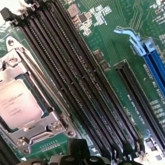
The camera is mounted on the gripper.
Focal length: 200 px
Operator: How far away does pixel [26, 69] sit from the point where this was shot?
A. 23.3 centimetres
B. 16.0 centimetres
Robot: B
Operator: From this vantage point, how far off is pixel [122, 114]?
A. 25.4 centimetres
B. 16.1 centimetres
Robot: B
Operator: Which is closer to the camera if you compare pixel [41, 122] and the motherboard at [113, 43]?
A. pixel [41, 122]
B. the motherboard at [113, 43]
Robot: B
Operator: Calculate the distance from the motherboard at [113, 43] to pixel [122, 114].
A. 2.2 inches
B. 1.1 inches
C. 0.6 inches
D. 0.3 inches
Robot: A
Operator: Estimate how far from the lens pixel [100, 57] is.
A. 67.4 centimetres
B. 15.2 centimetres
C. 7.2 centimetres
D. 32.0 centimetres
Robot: B
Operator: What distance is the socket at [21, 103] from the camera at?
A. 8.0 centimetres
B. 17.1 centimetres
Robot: B
